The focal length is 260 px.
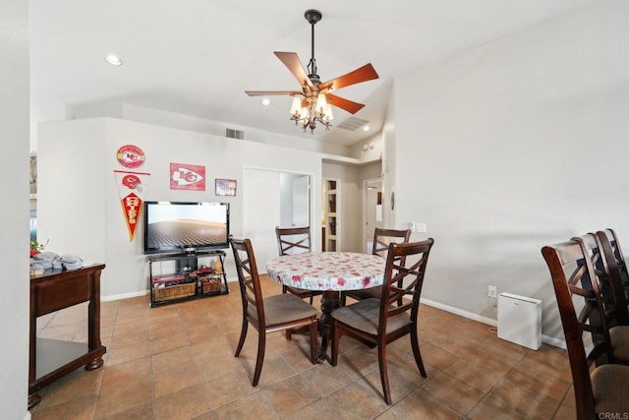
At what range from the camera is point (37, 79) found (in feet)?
10.9

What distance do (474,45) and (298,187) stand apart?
371 cm

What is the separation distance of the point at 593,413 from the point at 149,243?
164 inches

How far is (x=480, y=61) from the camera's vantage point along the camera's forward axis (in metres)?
2.72

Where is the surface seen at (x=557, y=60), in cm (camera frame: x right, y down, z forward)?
(214, -132, 227)

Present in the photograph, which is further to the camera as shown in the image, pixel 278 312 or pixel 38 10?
pixel 38 10

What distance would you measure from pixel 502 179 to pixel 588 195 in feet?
2.03

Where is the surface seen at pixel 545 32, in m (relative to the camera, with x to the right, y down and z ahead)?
(2.09, -1.59, 2.32)

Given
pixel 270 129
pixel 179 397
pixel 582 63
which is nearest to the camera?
pixel 179 397

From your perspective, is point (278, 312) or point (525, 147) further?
point (525, 147)

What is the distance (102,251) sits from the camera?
3.39m

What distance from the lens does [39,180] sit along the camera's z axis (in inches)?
137

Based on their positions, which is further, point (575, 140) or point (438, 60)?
point (438, 60)

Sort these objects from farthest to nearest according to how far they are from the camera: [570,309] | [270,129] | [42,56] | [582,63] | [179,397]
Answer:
[270,129] > [42,56] > [582,63] > [179,397] > [570,309]

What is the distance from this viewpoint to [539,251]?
237 cm

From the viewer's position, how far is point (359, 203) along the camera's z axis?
6.71 meters

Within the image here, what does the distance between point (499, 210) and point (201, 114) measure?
448 cm

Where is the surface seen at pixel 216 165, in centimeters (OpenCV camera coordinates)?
(-158, -72, 416)

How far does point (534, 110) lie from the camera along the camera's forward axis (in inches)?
94.1

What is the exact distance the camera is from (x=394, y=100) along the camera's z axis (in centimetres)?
360

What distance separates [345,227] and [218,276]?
3502 millimetres

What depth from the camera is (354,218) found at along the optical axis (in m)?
6.64

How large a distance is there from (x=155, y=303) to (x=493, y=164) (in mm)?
4209
